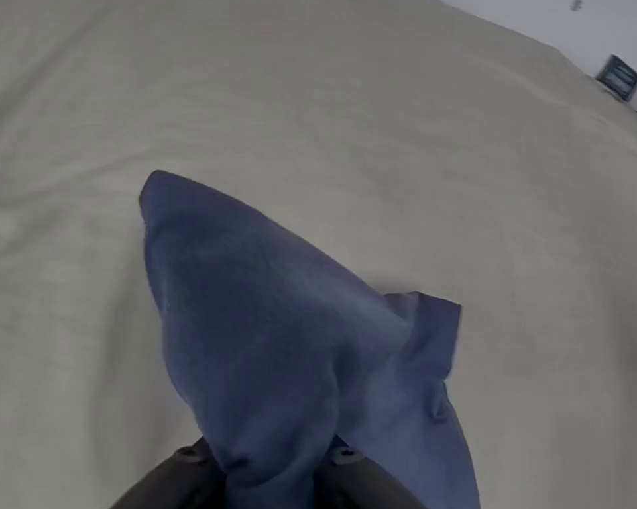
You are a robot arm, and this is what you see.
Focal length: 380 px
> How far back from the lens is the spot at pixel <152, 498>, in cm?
6.7 cm.
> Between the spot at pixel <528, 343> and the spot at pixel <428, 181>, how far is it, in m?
0.180 m.
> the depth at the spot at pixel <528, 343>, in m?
0.303 m.
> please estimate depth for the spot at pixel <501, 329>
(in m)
0.301 m.
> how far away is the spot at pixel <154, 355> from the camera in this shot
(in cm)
21.2 cm.
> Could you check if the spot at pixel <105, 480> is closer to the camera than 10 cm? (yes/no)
No.
